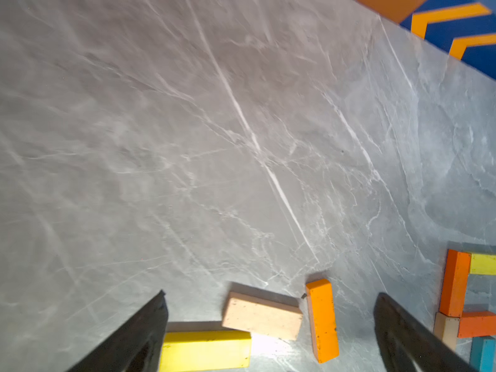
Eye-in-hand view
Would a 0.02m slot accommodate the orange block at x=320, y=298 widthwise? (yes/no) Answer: no
